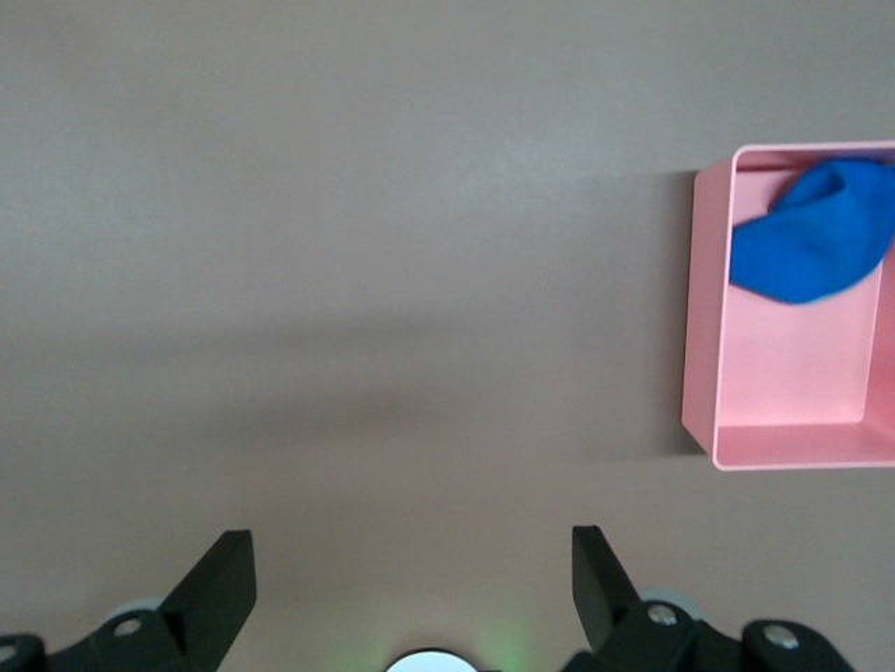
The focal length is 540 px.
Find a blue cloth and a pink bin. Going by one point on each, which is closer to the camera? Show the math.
Blue cloth: at (825, 237), depth ~ 55.8 cm
Pink bin: at (788, 384), depth ~ 64.4 cm
Depths: 55.8 < 64.4
Closer to the camera: blue cloth
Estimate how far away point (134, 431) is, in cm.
65.9
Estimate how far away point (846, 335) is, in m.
0.634
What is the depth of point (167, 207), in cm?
61.1
